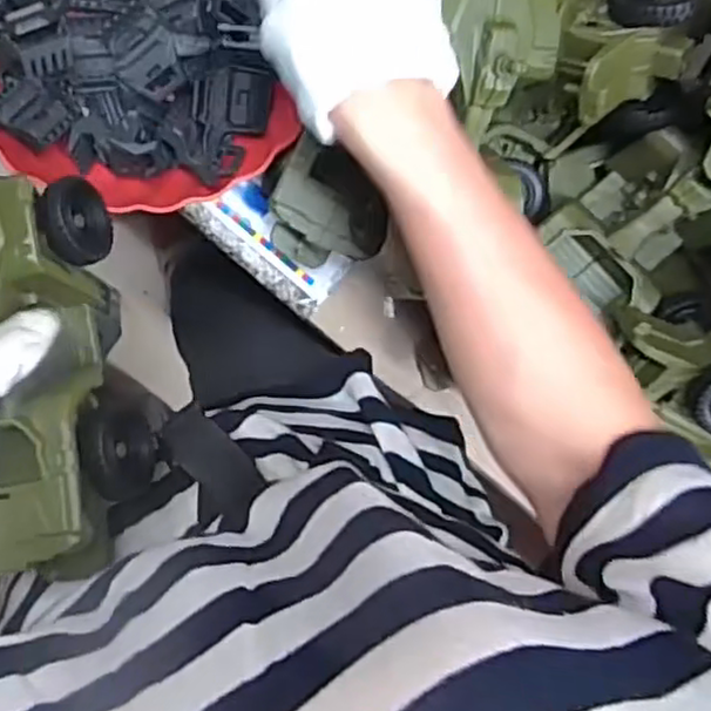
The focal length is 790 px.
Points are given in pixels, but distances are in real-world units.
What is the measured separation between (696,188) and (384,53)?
0.209 metres

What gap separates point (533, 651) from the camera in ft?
0.791

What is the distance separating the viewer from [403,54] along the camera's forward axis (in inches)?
14.27

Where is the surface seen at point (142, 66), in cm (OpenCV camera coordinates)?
(-13.0, -17.8, 44.8)

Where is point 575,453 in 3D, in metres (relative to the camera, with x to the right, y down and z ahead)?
(0.091, 0.039, 0.373)

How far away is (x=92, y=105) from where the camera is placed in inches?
18.35

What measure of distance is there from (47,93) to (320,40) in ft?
0.676

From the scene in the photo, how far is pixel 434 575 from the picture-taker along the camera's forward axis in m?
0.273

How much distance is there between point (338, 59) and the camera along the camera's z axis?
0.354 meters

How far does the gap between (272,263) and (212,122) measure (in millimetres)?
110

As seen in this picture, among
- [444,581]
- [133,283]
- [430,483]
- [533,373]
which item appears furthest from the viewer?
[133,283]

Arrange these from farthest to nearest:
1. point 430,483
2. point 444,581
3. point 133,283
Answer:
point 133,283, point 430,483, point 444,581

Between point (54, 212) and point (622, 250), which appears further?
point (622, 250)

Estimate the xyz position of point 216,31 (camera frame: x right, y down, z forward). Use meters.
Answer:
(-0.086, -0.204, 0.462)

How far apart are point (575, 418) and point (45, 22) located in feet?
1.183

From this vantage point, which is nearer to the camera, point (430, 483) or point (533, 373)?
point (533, 373)

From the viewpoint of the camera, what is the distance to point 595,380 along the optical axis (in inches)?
14.66

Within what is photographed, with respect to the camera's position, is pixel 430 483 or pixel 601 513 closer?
pixel 601 513

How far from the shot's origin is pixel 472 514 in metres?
0.457

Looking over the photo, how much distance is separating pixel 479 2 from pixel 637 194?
17.6 centimetres

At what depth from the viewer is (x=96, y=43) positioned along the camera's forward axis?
18.08 inches

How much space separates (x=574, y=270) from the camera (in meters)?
0.508

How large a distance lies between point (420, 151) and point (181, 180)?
193 millimetres
